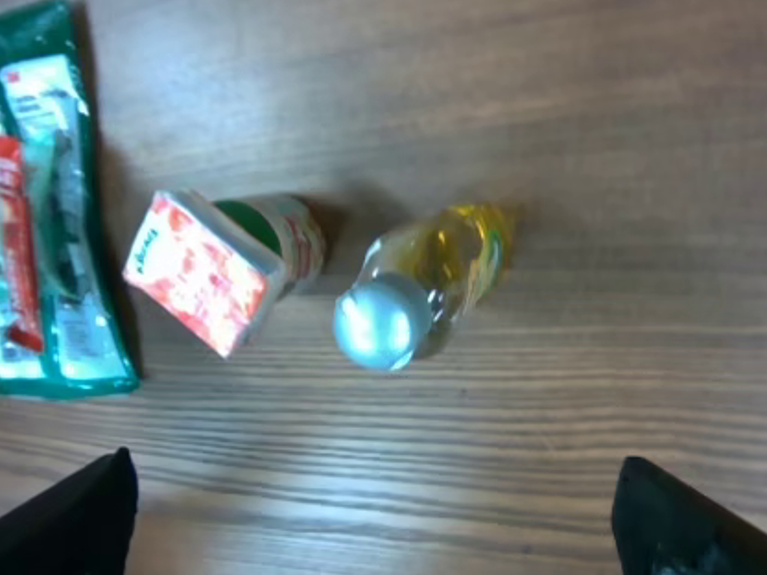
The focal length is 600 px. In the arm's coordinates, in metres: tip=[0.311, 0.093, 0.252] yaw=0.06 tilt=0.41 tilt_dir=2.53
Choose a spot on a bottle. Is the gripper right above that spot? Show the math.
Bottle: pixel (436, 264)
Where the gripper would land: (527, 251)
Error right in the picture ≈ -0.023 m
Error up in the picture ≈ 0.011 m (measured parallel to the ground, though from here the point appears below the landing spot)
Picture right, in the arm's axes = (cos(yaw), sin(yaw)) = (cos(0.06), sin(0.06)) = (0.998, 0.060)
Picture up, in the arm's axes = (-sin(yaw), cos(yaw)) = (-0.060, 0.998)
Move = error right · picture right + error up · picture up = -0.023 · (0.998, 0.060) + 0.011 · (-0.060, 0.998) = (-0.024, 0.010) m
Goal = tip + move = (0.311, 0.093) + (-0.024, 0.010) = (0.287, 0.103) m
Length of the move = √((-0.024)² + 0.010²) = 0.026 m
Lined up (within 0.02 m)? 0.026 ≥ 0.02, so no
